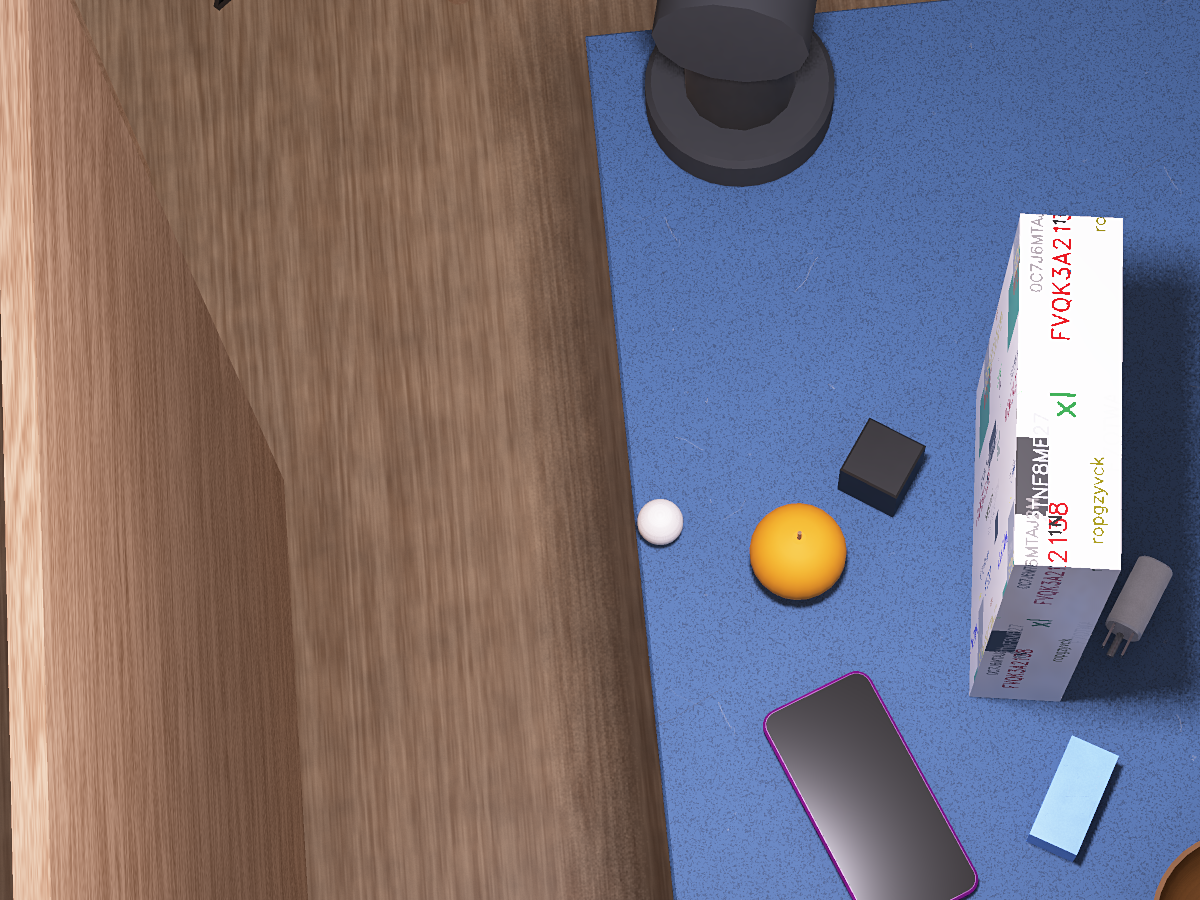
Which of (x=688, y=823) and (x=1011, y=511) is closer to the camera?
(x=1011, y=511)

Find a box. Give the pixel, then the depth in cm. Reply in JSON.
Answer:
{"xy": [1048, 458], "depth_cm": 148.0}

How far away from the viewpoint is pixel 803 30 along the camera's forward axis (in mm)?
1655

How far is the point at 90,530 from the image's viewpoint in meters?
1.689

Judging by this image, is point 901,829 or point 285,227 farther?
point 285,227

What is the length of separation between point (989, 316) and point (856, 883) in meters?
0.384

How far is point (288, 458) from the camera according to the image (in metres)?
2.702

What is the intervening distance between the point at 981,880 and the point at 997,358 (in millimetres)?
318

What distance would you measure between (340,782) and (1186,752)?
1079 millimetres

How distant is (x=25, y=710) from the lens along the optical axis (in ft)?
4.959

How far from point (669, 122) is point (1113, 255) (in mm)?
400

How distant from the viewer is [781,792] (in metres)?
1.706

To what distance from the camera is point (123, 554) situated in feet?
5.880

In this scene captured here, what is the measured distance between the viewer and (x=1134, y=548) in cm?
174.9

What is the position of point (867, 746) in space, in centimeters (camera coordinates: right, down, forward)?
(16.4, 18.2, 170.5)

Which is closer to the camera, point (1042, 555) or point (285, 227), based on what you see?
point (1042, 555)

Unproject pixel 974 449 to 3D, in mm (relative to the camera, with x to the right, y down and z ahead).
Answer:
(239, 0, 1776)

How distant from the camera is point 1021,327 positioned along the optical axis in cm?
150.6

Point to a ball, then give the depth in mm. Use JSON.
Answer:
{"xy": [660, 521], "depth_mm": 1737}
